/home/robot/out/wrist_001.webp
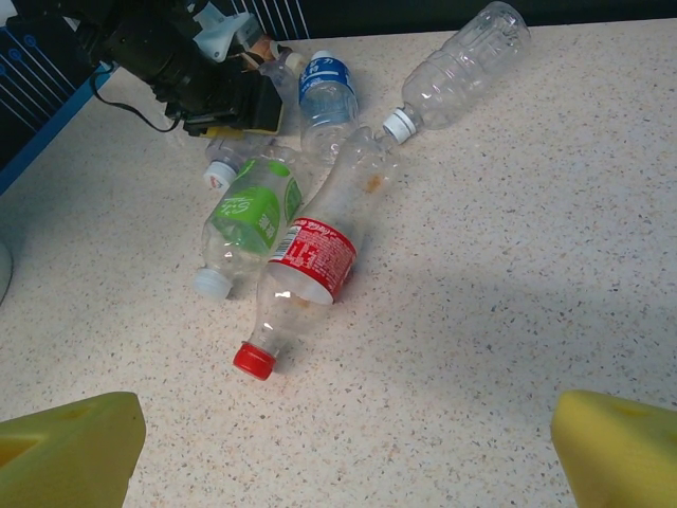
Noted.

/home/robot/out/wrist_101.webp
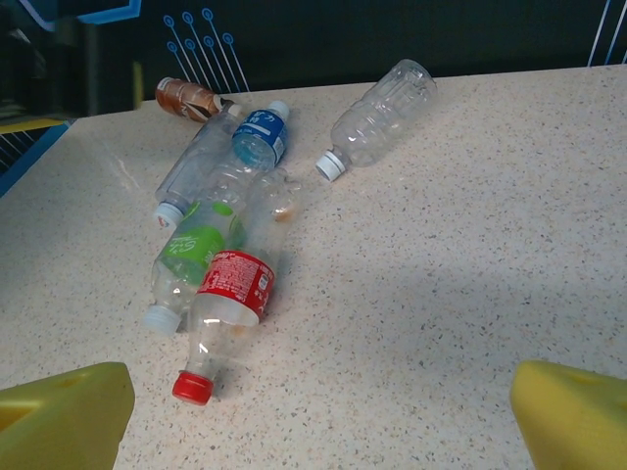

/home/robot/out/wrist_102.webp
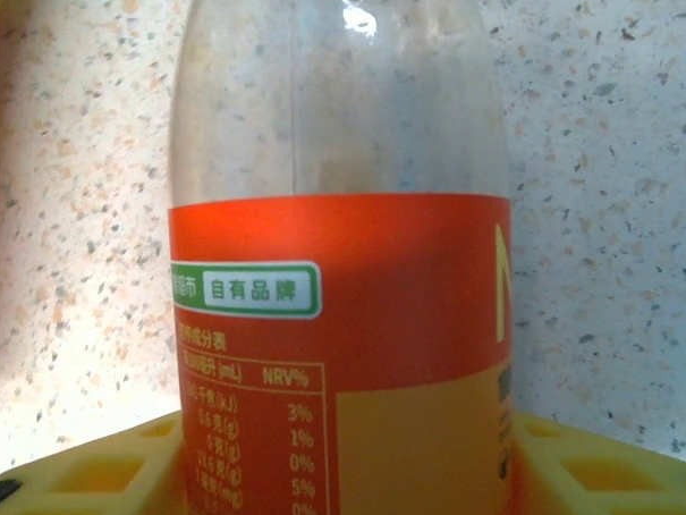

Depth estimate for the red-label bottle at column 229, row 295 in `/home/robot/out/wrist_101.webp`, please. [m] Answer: 0.324
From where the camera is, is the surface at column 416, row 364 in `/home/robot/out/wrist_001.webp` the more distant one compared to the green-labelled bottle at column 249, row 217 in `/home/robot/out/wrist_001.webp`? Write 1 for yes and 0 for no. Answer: 0
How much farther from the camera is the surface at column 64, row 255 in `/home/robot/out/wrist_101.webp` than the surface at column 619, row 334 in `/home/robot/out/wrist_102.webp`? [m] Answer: 0.400
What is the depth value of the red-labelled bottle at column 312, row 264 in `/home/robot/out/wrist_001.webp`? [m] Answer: 0.318
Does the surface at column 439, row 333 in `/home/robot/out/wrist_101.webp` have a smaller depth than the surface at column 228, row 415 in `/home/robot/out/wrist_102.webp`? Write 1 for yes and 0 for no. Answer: 0
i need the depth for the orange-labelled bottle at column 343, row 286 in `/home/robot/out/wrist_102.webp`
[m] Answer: 0.059
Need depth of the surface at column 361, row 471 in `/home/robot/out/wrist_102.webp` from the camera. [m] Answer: 0.059
